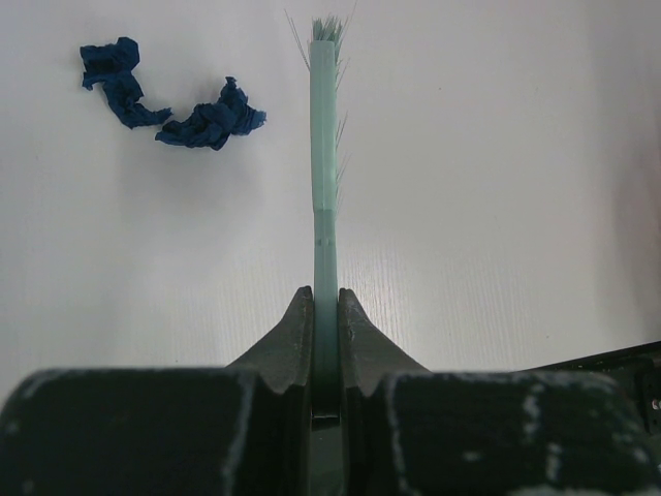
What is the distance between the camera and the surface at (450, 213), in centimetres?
41.7 cm

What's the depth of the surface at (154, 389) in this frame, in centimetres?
3.4 cm

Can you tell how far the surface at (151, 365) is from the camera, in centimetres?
32.3 cm

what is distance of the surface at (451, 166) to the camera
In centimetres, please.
42.2 cm

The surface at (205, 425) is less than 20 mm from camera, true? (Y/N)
N

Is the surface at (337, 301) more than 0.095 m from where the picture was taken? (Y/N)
Y

